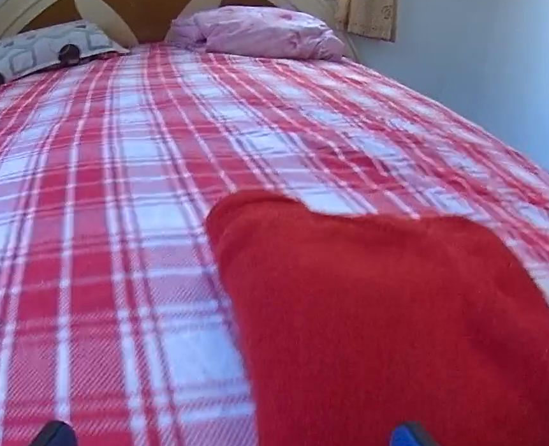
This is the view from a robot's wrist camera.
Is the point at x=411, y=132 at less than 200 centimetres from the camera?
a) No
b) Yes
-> b
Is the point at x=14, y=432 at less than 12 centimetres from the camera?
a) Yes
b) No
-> b
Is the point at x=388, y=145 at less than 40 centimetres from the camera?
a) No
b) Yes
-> a
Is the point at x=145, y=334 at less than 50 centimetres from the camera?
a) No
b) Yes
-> b
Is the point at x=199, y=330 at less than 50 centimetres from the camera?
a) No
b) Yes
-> b
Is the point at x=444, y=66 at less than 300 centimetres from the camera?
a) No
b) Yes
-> b
